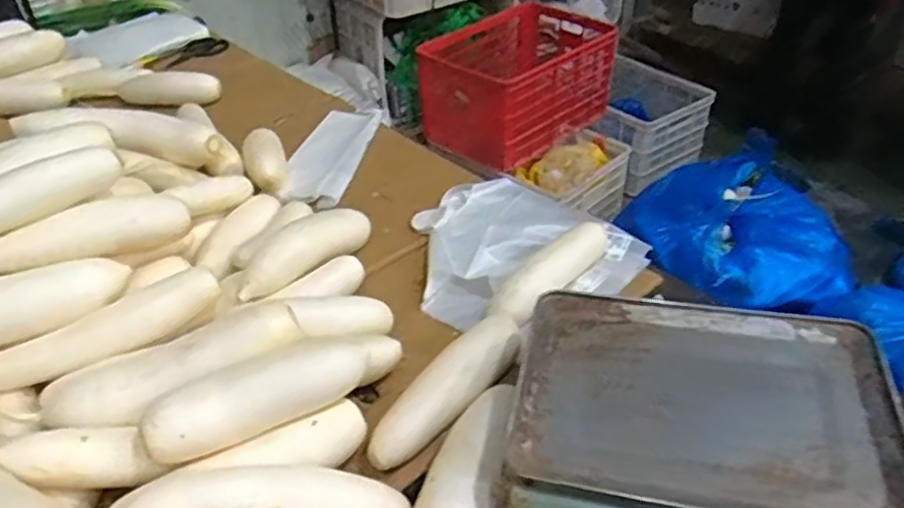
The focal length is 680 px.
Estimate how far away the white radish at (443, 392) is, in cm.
76.6
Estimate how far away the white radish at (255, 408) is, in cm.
70.6
